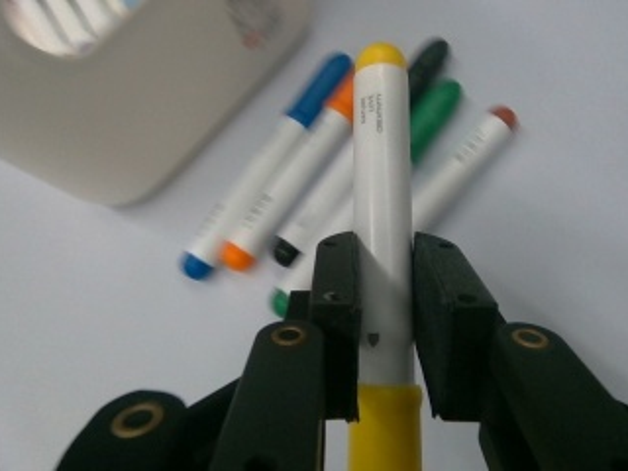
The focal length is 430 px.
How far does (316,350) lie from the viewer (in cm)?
6.6

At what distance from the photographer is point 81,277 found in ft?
0.75

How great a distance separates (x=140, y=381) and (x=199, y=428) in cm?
15.7

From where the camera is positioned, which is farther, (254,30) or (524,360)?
(254,30)

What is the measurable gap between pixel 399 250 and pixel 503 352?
0.123 ft

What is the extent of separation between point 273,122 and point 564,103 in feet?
0.48

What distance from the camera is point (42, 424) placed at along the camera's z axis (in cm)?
20.5

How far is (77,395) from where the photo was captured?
0.675 feet

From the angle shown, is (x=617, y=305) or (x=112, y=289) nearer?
(x=617, y=305)

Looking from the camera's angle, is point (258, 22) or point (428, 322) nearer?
point (428, 322)

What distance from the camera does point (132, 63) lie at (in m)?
0.17

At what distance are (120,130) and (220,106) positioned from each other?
0.175 ft

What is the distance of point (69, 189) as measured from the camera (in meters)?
0.20

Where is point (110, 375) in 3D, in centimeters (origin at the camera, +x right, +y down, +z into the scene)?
(-9.5, 6.6, 20.5)

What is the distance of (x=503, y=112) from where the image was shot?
188 mm

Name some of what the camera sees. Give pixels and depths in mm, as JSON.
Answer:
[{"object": "bin", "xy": [122, 97], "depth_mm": 176}, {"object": "yellow marker", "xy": [381, 177], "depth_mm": 107}]

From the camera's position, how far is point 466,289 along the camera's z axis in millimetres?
75

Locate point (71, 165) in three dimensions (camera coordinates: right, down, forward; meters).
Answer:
(-0.103, -0.030, 0.187)
